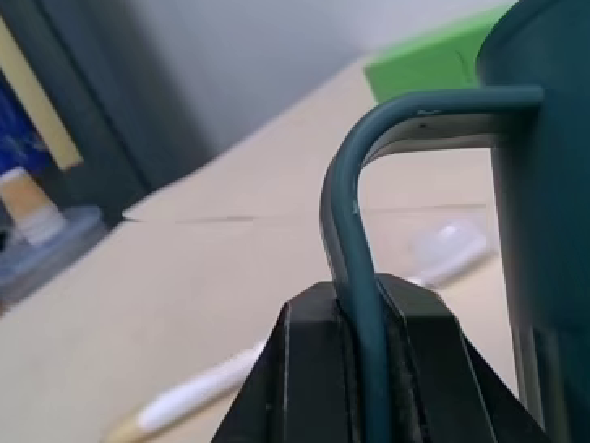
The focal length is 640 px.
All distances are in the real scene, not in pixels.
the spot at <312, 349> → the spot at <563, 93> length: 5 centimetres.
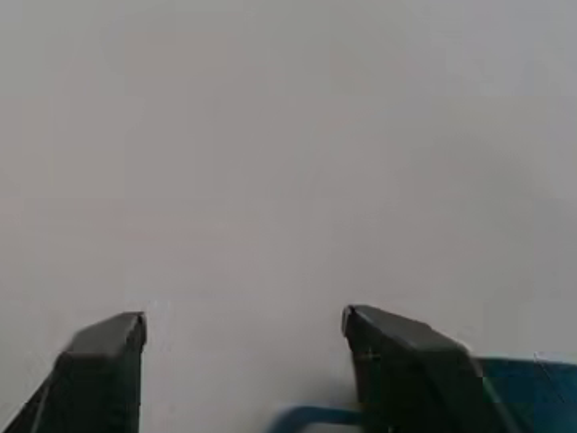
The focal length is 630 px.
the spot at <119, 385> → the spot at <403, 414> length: 3 centimetres.
